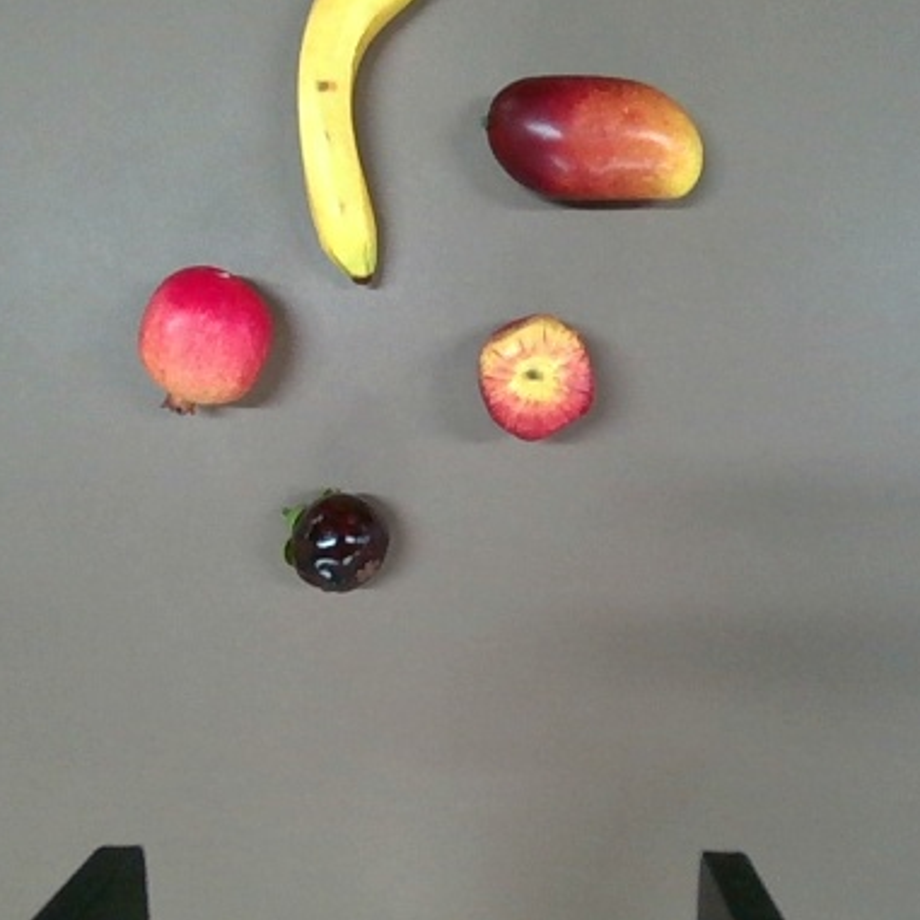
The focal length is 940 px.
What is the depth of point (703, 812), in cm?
63.6
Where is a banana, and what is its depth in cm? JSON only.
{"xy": [334, 114], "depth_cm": 52.2}
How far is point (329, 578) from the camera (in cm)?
56.7
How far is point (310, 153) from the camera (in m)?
0.53
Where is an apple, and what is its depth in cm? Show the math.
Pixel: (537, 380)
Opposite edges: (510, 324), (562, 428)
Apparent size = sqrt((562 - 510)^2 + (428 - 324)^2) = 116 px
Real size ≈ 6.4 cm
Distance from the camera = focal length * real size / apparent size = 940 * 6.4 / 116 = 51.9 cm
